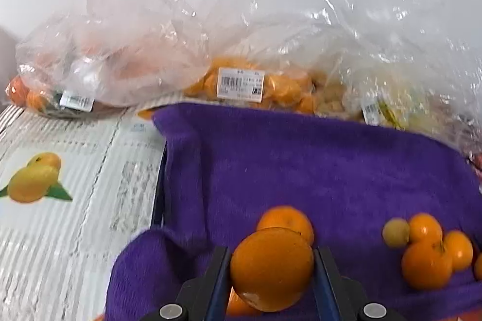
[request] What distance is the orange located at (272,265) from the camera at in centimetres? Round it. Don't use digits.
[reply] ten centimetres
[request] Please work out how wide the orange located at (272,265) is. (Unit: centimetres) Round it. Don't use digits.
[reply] three centimetres
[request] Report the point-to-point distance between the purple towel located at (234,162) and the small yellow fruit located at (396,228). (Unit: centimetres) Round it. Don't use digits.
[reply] sixteen centimetres
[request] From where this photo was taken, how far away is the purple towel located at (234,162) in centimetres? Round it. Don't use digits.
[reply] twenty-eight centimetres
